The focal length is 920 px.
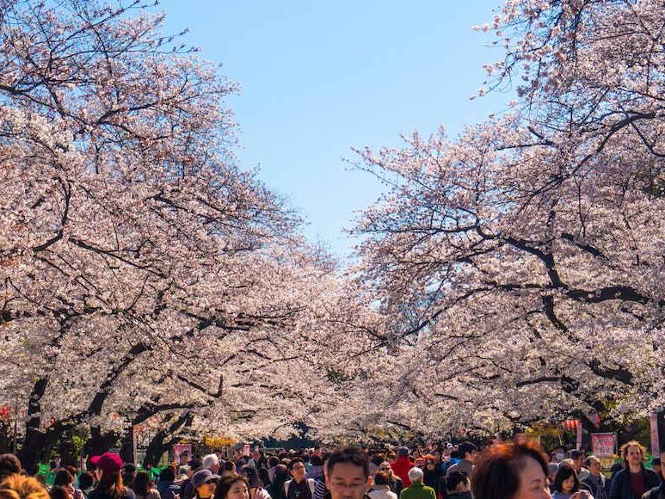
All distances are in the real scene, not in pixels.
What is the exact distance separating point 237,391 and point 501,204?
47.5 feet

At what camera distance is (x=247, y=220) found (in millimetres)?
17970

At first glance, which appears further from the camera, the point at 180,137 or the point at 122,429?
the point at 122,429

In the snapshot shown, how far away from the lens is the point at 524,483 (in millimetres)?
3855

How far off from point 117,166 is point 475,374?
1981 cm

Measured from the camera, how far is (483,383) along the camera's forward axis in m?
31.1

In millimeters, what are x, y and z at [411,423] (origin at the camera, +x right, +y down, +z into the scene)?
(4052, 8920, 47029)

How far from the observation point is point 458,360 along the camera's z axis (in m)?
29.3

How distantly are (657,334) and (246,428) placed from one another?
27431 mm

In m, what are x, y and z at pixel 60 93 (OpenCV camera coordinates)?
(-3.53, -2.03, 11.93)

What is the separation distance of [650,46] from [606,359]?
8.71 m

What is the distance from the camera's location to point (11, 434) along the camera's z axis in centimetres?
3065

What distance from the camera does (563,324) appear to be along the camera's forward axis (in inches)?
888

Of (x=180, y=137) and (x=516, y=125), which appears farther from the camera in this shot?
(x=516, y=125)

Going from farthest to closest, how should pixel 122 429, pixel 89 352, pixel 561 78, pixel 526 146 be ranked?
pixel 122 429 → pixel 89 352 → pixel 526 146 → pixel 561 78

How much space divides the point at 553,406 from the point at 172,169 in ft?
56.7

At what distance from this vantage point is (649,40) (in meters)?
15.3

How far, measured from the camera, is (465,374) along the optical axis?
32060 mm

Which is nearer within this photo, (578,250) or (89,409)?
(578,250)

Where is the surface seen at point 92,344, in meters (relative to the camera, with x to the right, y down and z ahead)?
(-5.78, 2.29, 22.11)

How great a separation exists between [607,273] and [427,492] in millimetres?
9195

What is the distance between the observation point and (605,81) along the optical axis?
1515cm

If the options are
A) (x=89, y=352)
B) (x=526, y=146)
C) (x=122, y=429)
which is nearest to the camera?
(x=526, y=146)
